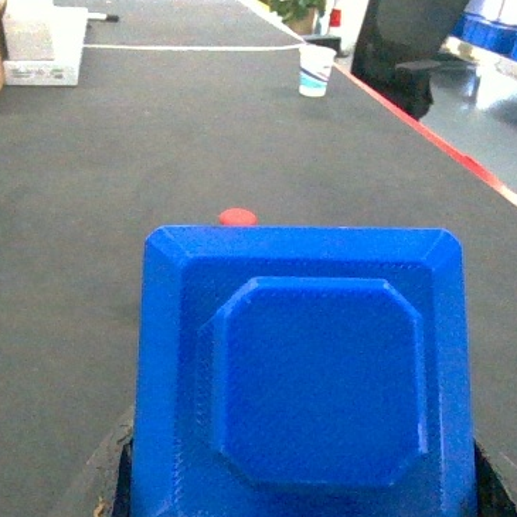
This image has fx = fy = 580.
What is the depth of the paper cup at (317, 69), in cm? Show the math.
Physical size ≈ 10.1 cm
Opposite edges: (316, 97), (318, 46)
Apparent size = √((318 - 316)² + (97 - 46)²) = 51 px
Distance = focal length · physical size / apparent size = 580 · 10.1 / 51 = 114.9 cm
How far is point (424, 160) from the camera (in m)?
0.970
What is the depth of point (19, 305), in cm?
58.4
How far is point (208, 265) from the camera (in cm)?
7.8
